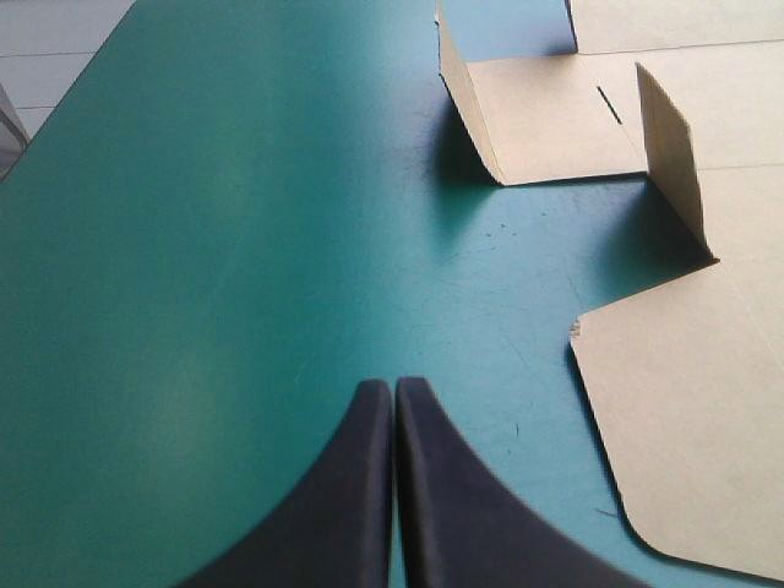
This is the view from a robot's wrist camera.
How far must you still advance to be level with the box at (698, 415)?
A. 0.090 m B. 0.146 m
B.
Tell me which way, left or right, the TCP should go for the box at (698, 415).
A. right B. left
A.
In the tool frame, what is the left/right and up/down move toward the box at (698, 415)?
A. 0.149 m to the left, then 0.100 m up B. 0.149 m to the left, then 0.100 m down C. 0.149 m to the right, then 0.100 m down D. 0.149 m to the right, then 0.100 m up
C.
